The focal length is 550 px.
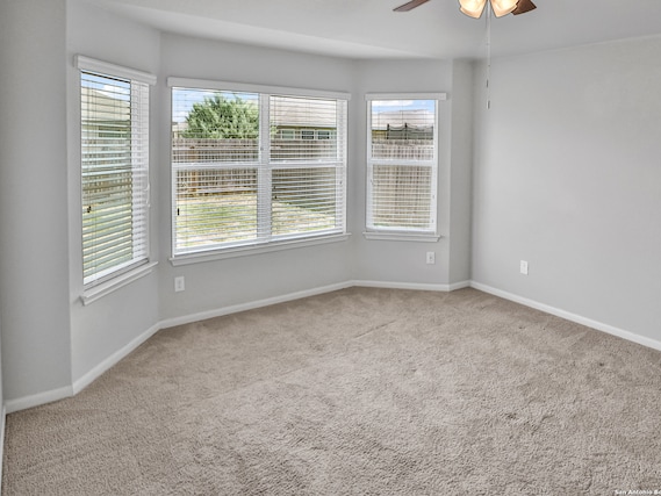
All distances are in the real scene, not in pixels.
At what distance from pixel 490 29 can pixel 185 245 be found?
9.40ft

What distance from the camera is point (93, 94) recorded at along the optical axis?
3.43 meters

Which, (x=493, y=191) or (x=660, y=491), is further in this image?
(x=493, y=191)

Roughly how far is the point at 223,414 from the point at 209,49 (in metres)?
2.86

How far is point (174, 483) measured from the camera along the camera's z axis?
7.84 ft

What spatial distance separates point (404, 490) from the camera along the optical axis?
2.33 metres

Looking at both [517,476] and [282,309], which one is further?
[282,309]

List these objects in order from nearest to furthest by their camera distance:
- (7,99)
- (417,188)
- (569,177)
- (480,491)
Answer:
1. (480,491)
2. (7,99)
3. (569,177)
4. (417,188)

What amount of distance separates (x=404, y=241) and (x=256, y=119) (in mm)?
1887

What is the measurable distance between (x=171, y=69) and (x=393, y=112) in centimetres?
215

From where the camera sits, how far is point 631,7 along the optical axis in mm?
3176

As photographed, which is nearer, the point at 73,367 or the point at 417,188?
the point at 73,367

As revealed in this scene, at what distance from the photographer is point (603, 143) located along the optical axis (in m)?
4.21

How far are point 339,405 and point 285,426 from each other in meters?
0.37

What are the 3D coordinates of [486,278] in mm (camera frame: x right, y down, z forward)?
(1548, 300, 5443)

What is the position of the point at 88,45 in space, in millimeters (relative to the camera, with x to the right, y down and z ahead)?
(-1433, -1200, 3304)

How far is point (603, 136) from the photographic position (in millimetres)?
4204

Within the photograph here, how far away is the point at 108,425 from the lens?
2896 millimetres

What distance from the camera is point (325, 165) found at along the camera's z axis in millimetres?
5315

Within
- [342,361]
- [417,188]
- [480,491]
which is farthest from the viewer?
[417,188]

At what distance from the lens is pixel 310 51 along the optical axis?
486cm

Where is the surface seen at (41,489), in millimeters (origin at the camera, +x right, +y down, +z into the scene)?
(-1224, 1023, 2362)

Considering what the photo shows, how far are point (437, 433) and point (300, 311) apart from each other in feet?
7.34
